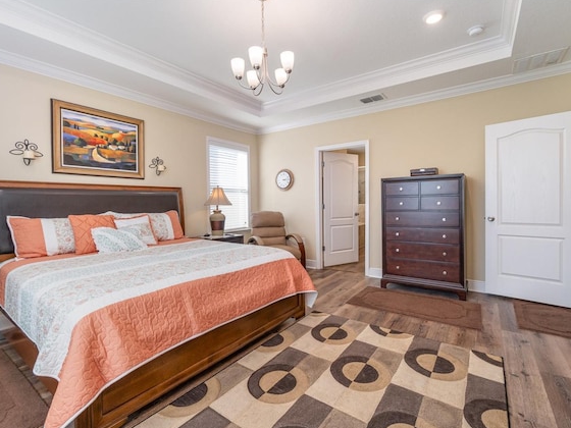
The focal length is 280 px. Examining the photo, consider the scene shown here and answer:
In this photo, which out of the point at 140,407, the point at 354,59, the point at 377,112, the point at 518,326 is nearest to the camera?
the point at 140,407

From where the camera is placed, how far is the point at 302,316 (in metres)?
2.79

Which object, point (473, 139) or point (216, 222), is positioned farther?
point (216, 222)

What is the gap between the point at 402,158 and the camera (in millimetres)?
3963

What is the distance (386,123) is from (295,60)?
5.57 feet

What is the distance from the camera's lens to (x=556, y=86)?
301cm

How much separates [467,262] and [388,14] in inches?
119

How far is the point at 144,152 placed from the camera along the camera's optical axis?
12.5ft

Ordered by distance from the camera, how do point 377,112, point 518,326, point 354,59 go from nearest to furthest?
point 518,326
point 354,59
point 377,112

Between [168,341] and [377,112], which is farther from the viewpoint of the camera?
[377,112]

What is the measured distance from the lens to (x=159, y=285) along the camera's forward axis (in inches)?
65.8

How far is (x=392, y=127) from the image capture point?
404cm

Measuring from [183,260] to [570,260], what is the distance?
3.78 meters

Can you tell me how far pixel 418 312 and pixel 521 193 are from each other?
5.83ft

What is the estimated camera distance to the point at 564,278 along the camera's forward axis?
2.81 metres

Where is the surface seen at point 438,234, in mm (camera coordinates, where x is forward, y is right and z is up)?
(3298, 1847, -251)

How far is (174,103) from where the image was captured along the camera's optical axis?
4.04 m

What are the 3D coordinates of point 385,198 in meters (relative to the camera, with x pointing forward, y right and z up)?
(3.67, 1.34, 0.21)

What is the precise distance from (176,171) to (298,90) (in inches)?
84.3

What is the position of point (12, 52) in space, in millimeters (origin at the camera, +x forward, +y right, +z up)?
(2693, -2557, 1518)

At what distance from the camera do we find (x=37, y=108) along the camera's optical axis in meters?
2.91

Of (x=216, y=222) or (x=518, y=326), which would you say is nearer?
(x=518, y=326)

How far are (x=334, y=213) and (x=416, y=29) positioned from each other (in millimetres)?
2965
